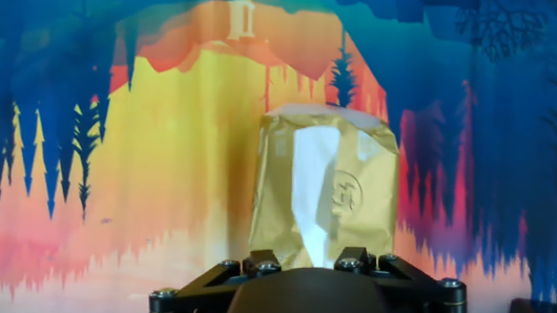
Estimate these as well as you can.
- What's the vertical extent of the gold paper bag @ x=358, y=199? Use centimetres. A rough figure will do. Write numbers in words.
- Six centimetres.
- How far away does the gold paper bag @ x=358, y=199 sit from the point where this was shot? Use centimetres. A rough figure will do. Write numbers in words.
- Thirty-two centimetres.
